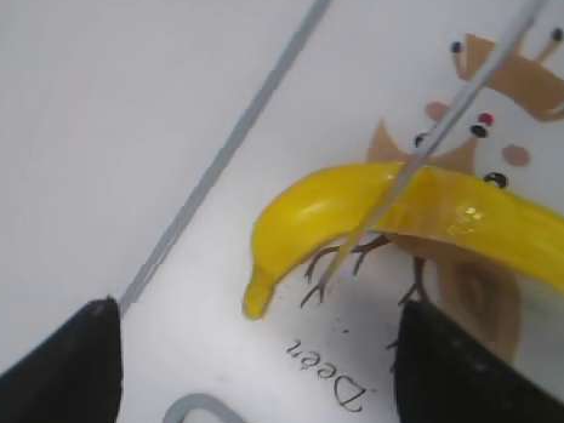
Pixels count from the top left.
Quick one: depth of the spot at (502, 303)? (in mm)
About 299 mm from the camera.
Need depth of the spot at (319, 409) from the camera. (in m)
0.303 m from the camera.
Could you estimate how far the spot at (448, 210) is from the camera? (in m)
Estimated at 0.275 m.
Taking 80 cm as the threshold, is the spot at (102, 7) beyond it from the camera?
no
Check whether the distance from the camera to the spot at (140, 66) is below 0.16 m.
no
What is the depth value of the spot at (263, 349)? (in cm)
Roughly 30.8 cm.
